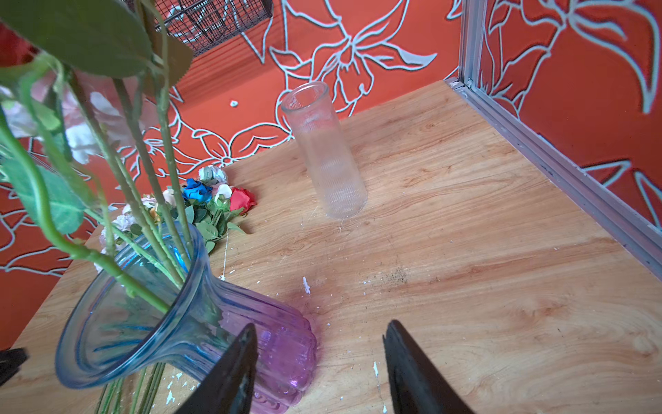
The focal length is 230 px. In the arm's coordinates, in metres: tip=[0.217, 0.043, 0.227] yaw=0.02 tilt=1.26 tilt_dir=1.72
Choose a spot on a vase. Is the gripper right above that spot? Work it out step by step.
Vase: at (118, 337)
Where the gripper would land: (399, 394)
Gap right in the image ~ -0.158 m
Gap up in the image ~ 0.019 m
Image right, in the arm's axes = (cos(yaw), sin(yaw)) = (cos(0.02), sin(0.02)) = (1.000, 0.020)
Image up, in the arm's axes = (-sin(yaw), cos(yaw)) = (-0.020, 1.000)
Move = gap right * image right + gap up * image up = -0.158 * (1.000, 0.020) + 0.019 * (-0.020, 1.000) = (-0.158, 0.016) m
Target = tip + move = (0.217, 0.043) + (-0.158, 0.016) = (0.059, 0.059) m
Distance to move = sqrt((-0.158)**2 + 0.016**2) = 0.159 m
Lined up (within 0.02 m)? 0.159 >= 0.02, so no
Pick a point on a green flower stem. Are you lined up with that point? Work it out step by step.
Green flower stem: at (79, 252)
Where the gripper would land: (399, 394)
Gap right in the image ~ -0.101 m
Gap up in the image ~ 0.030 m
Image right, in the arm's axes = (cos(yaw), sin(yaw)) = (cos(0.02), sin(0.02)) = (1.000, 0.020)
Image up, in the arm's axes = (-sin(yaw), cos(yaw)) = (-0.020, 1.000)
Move = gap right * image right + gap up * image up = -0.101 * (1.000, 0.020) + 0.030 * (-0.020, 1.000) = (-0.102, 0.028) m
Target = tip + move = (0.217, 0.043) + (-0.102, 0.028) = (0.115, 0.071) m
Distance to move = sqrt((-0.102)**2 + 0.028**2) = 0.106 m
Lined up (within 0.02 m)? 0.106 >= 0.02, so no
